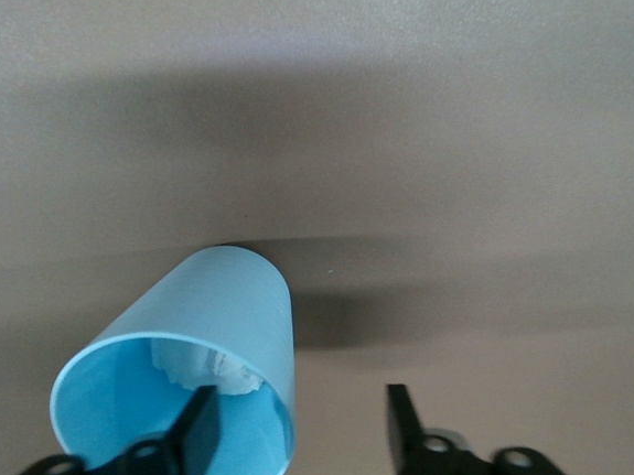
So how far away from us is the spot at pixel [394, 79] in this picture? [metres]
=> around 0.160 metres
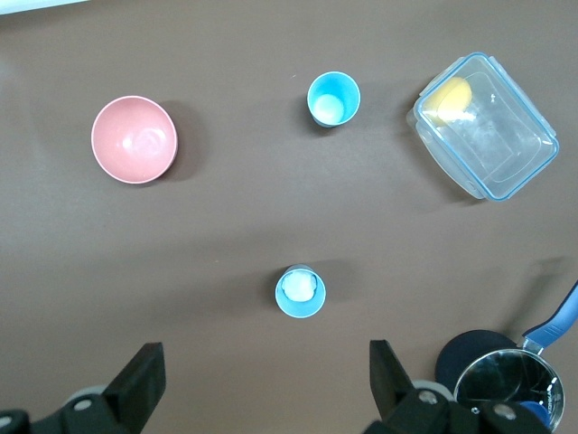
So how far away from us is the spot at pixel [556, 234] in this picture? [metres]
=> around 0.600 metres
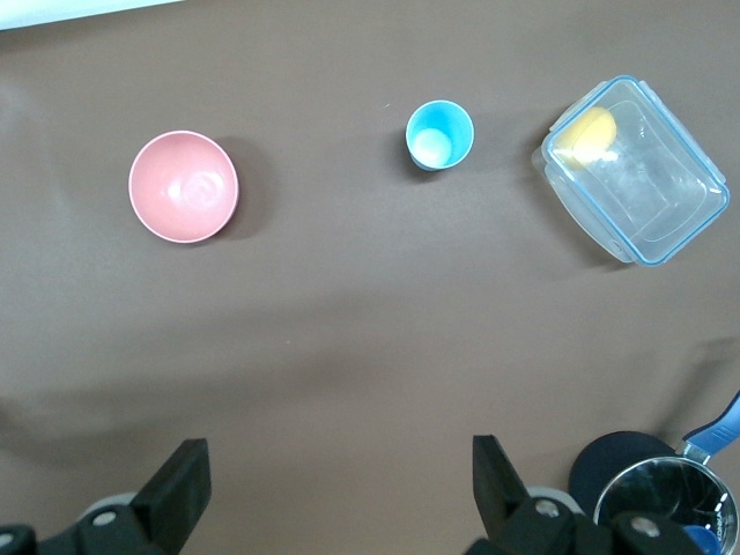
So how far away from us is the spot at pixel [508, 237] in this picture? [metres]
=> around 0.591 metres
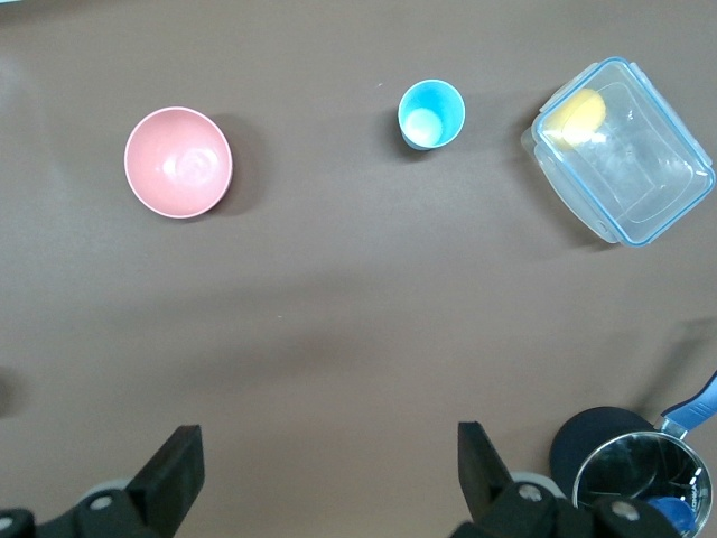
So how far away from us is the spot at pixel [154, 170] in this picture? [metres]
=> around 0.559 metres
